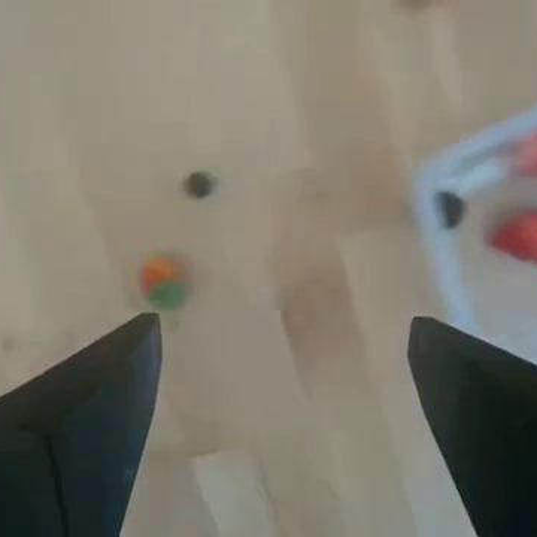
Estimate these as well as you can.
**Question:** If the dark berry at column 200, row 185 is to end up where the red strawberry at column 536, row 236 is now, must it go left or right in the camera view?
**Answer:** right

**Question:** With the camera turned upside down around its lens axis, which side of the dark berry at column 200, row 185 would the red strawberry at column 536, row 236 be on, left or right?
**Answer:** left

